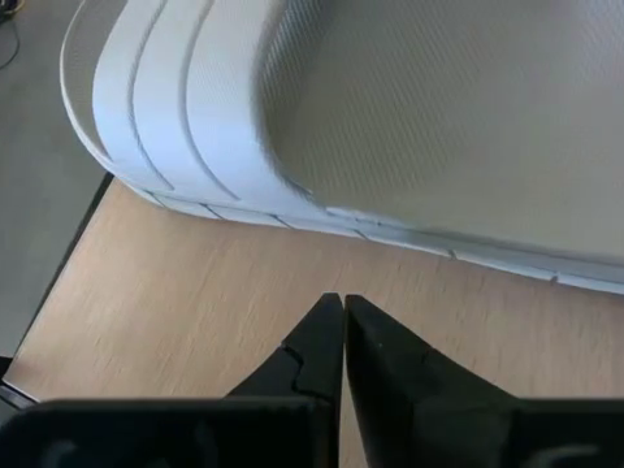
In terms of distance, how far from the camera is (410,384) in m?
0.062

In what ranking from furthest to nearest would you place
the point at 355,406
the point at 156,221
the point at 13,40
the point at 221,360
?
the point at 13,40
the point at 156,221
the point at 221,360
the point at 355,406

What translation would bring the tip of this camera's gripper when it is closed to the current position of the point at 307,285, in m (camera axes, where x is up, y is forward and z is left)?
(0.004, 0.025, 0.009)

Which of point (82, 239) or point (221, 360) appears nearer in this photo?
point (221, 360)

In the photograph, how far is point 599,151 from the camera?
0.107m

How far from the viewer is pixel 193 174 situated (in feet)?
0.370

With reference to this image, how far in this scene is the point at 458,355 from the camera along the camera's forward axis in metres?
0.117

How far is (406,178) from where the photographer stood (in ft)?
0.367

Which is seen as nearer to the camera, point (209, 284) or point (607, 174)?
point (607, 174)

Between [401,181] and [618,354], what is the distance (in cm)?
7.0

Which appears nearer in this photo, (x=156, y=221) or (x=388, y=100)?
(x=388, y=100)

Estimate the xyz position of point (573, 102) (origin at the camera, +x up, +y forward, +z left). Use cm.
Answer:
(3.5, 11.3, -7.0)

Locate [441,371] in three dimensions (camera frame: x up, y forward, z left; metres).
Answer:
(-0.021, 0.066, -0.020)

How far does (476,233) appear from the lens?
0.336 feet

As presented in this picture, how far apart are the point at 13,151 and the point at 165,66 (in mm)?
2167

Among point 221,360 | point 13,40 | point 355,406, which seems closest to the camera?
point 355,406

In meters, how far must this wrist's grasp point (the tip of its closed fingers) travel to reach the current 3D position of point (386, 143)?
0.047

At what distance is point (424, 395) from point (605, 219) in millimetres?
71

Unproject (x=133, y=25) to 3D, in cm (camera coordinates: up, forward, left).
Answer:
(5.9, 11.8, 5.1)

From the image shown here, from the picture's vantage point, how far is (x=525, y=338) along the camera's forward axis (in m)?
0.114

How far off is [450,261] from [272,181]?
0.060 meters

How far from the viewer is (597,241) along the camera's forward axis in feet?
0.317

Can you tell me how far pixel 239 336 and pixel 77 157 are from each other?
1847 mm

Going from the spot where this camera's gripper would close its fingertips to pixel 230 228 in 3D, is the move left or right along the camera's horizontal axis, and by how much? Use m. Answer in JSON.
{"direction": "left", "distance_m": 0.037}

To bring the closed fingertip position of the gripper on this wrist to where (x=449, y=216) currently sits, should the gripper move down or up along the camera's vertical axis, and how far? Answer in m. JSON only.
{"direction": "up", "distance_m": 0.025}

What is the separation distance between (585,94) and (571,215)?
0.036m

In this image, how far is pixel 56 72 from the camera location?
6.370ft
